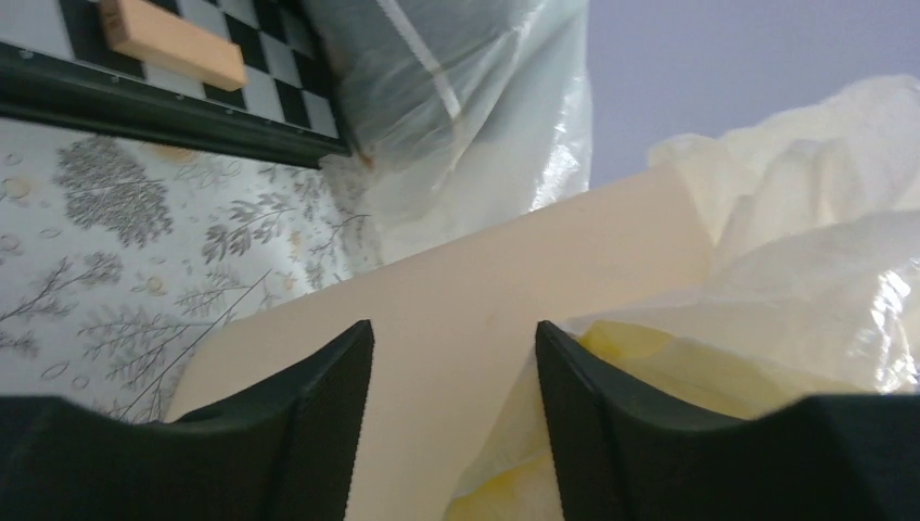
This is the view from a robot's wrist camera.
To slip past the wooden block near <174, 42> without contact, should the gripper travel along the left or right part of the frame?
right

Suppose a hand presses on the camera-view right side of the wooden block near <174, 42> and shoves it sideways; will the wooden block near <174, 42> go toward the gripper or away from the gripper?
away from the gripper

